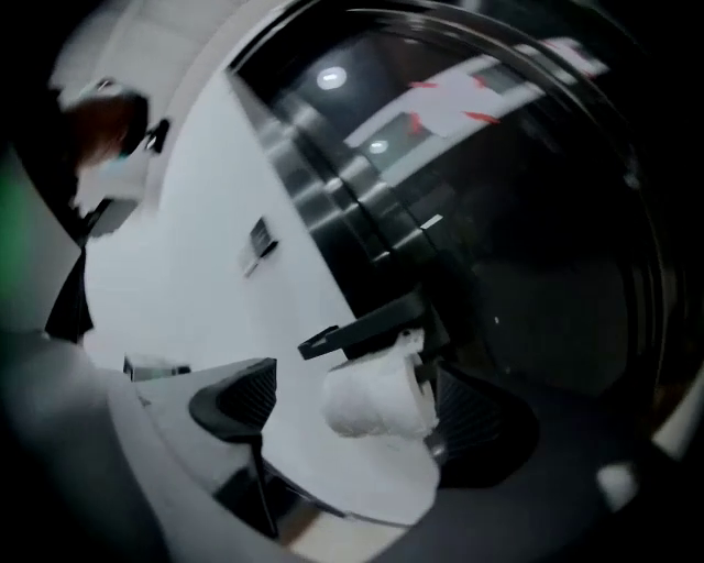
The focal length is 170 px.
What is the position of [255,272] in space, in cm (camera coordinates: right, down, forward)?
(-27.9, -2.5, 43.6)

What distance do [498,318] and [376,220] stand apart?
41.9 centimetres

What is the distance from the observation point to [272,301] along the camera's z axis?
0.416 m

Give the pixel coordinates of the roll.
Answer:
[374,396]

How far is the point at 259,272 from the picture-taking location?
1.410 feet

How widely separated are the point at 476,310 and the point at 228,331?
81.8cm

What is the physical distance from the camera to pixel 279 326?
0.412m

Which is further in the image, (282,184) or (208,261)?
(208,261)

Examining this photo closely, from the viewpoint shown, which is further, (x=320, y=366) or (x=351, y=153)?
(x=351, y=153)

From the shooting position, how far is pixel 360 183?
1.491 feet

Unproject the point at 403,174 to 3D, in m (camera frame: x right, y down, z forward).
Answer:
(0.140, -0.300, 0.411)

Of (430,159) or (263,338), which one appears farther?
(263,338)

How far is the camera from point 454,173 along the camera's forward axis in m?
0.355

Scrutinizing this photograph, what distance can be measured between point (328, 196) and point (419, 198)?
0.887ft

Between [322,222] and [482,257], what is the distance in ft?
1.261

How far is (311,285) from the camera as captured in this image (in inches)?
14.06

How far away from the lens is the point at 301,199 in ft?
0.942

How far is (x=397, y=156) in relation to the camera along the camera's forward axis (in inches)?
16.13

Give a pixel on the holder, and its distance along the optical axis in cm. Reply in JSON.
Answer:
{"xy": [369, 328], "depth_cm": 15.4}
